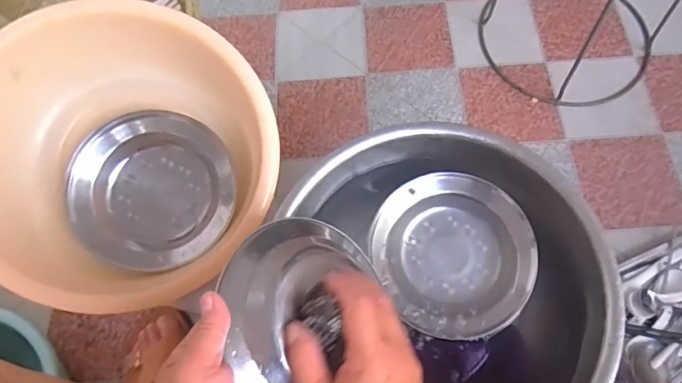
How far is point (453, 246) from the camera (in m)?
0.552
